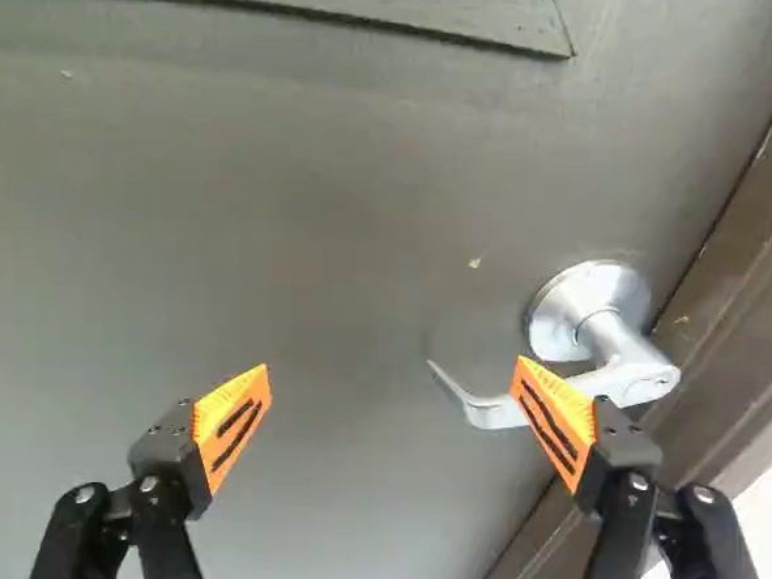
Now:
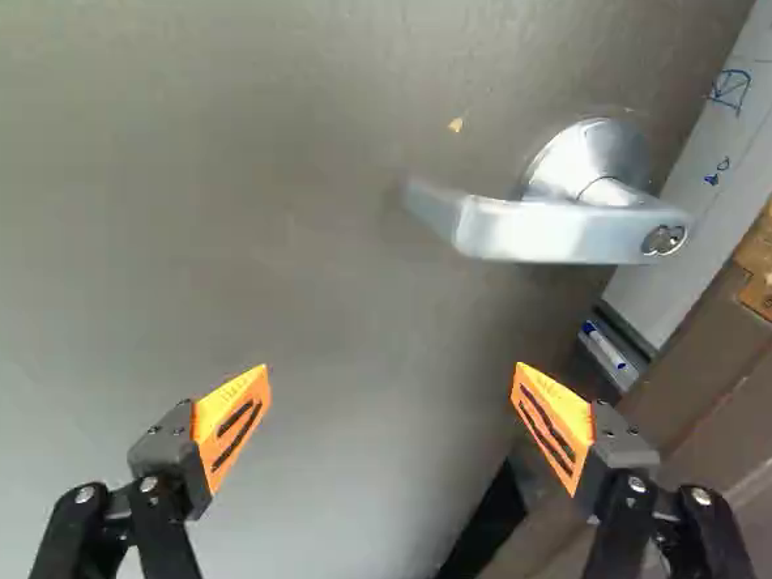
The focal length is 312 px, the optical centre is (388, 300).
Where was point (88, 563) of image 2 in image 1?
on the gripper
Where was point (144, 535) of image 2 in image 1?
on the gripper
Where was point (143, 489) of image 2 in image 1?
on the gripper
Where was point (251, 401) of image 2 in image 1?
on the gripper
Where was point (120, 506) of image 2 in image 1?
on the gripper
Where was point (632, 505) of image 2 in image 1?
on the gripper
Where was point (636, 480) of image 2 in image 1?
on the gripper
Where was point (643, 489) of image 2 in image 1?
on the gripper
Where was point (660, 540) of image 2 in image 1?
on the gripper
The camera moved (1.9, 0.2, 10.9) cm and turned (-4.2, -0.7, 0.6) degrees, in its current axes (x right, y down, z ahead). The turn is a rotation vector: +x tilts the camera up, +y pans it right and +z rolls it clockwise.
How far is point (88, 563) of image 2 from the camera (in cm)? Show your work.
In image 1: it moves with the camera, so can't triangulate
Depth: about 8.9 cm
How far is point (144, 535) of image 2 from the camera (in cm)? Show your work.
In image 1: it moves with the camera, so can't triangulate
Depth: about 9.0 cm
